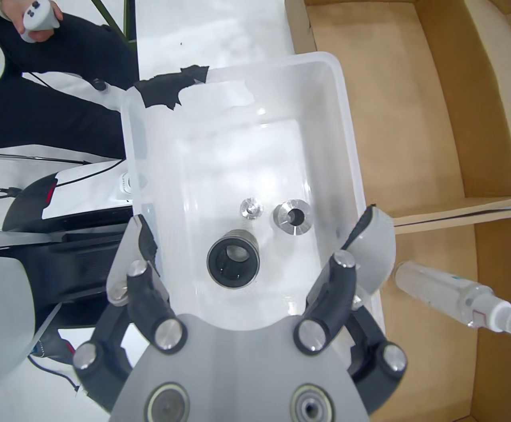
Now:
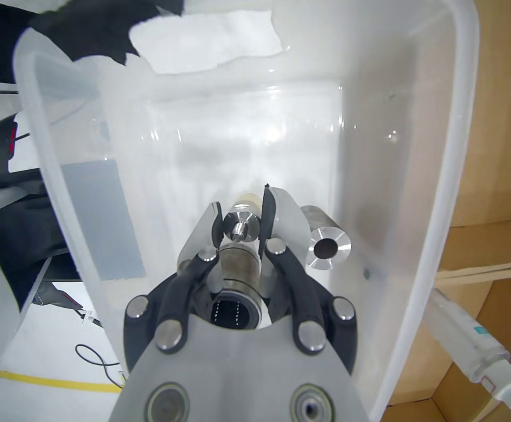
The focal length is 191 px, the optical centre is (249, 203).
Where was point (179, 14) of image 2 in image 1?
[205, 82]
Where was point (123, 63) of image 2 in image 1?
[173, 108]
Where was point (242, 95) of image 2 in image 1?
[236, 133]
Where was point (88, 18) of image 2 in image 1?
[161, 85]
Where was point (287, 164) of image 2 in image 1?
[270, 173]
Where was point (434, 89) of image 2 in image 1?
[331, 102]
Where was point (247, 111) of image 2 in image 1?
[240, 142]
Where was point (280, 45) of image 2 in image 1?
[253, 98]
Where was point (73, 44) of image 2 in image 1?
[149, 98]
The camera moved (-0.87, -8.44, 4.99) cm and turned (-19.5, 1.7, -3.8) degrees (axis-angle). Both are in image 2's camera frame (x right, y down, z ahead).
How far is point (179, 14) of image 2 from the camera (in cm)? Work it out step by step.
In image 1: (205, 82)
Lens distortion: too large to triangulate
Depth by eye ≈ 7.0 cm
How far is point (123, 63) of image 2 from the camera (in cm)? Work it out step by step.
In image 1: (173, 108)
Lens distortion: too large to triangulate
Depth by eye ≈ 9.6 cm
